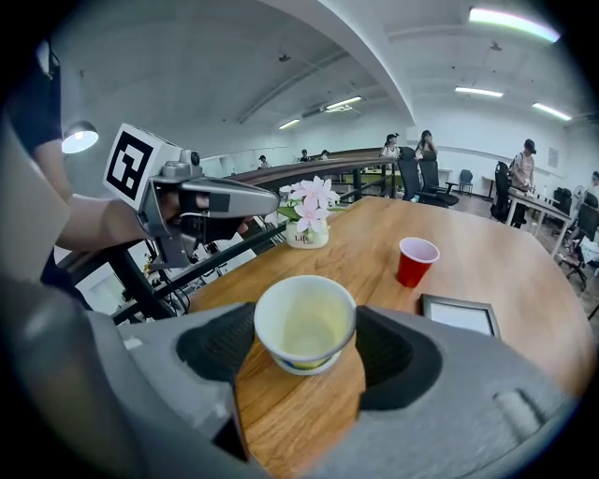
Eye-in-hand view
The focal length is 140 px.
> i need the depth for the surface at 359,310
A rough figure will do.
8 cm
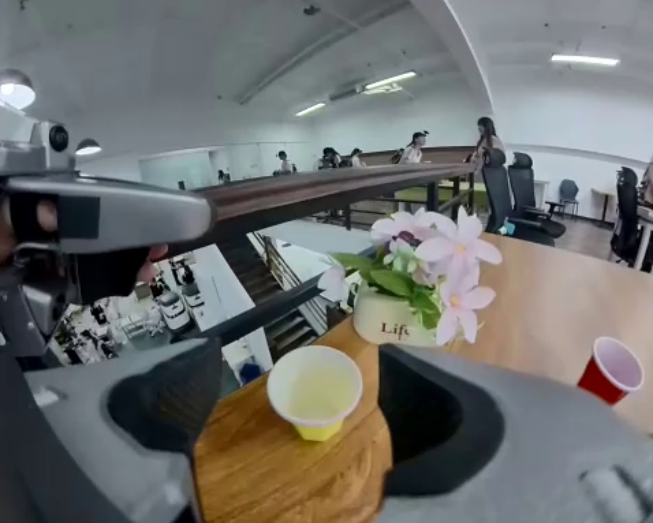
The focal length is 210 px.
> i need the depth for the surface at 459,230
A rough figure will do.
18 cm
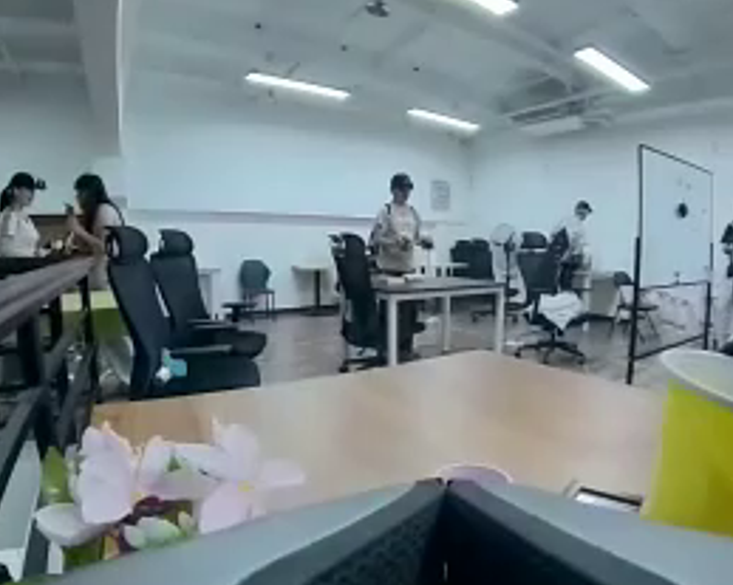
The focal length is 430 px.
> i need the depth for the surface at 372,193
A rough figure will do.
638 cm
